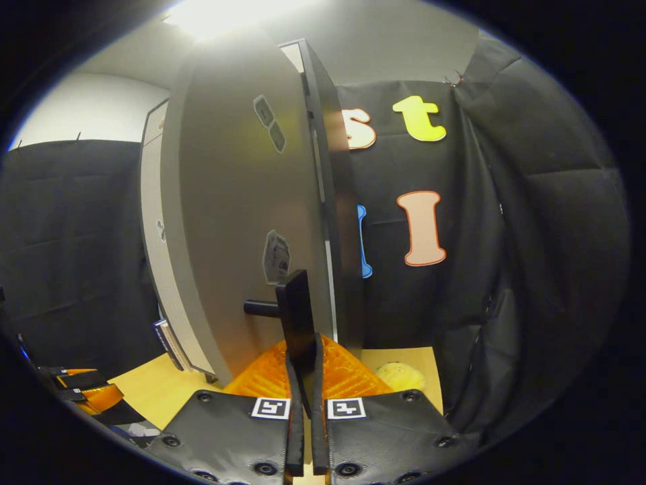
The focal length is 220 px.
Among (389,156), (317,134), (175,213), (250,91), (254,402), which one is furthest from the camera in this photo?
(389,156)

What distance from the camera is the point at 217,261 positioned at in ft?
0.33

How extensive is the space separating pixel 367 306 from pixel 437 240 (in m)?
0.40

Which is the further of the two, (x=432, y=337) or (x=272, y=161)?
(x=432, y=337)

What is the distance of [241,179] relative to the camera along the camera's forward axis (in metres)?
0.12

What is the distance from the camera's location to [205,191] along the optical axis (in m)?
0.09

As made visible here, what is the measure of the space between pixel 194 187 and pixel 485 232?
931 mm

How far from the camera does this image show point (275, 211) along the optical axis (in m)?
0.16

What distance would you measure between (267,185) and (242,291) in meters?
0.09

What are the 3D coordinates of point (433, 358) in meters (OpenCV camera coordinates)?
(0.434, 0.496, 0.634)

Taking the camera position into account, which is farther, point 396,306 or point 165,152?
point 396,306

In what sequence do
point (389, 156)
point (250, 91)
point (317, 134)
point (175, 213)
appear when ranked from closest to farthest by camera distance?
point (175, 213) → point (250, 91) → point (317, 134) → point (389, 156)

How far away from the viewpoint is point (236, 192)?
11.7 centimetres

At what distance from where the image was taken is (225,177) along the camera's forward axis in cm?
10.6

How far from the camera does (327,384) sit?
7.9 cm

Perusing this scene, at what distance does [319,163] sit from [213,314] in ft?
0.83

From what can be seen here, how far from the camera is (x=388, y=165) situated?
2.476 feet

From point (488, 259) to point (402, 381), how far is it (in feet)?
2.04

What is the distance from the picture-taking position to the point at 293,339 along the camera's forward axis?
0.10 m

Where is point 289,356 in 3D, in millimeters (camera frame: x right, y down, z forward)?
(-17, 71, 102)

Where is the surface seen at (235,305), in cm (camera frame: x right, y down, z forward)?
(-4.9, 4.0, 10.8)

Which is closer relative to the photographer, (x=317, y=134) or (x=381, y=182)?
(x=317, y=134)

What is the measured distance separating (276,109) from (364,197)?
2.120ft
